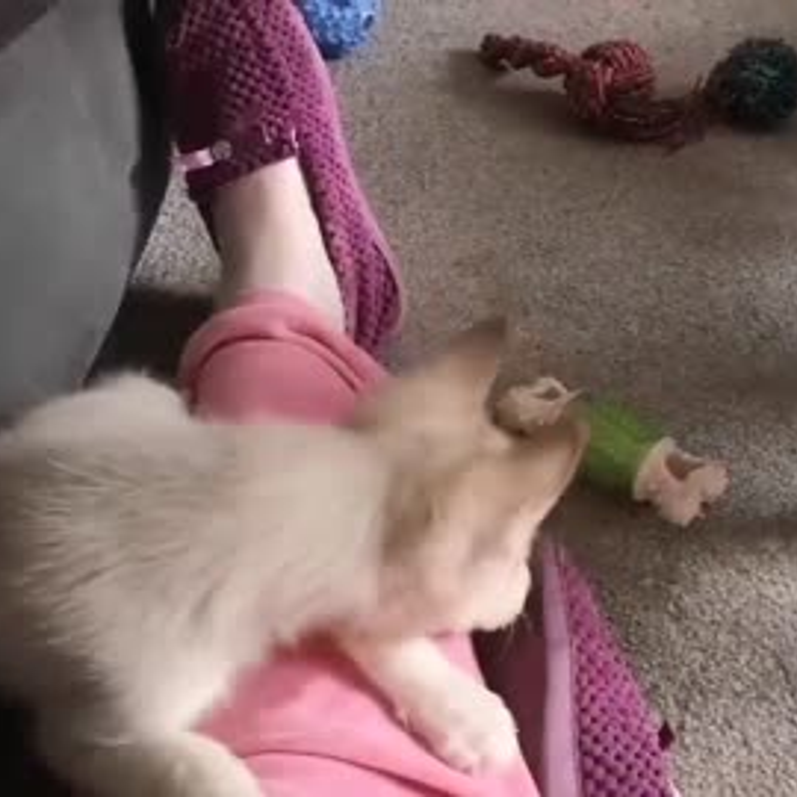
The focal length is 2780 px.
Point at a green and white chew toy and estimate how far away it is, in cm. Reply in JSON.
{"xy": [621, 450], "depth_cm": 166.8}
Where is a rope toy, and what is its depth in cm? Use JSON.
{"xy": [633, 87], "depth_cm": 190.2}
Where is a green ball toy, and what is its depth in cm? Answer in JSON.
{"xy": [757, 84], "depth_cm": 188.4}
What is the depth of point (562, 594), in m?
1.510
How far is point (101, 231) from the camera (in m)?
1.537
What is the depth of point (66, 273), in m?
1.488
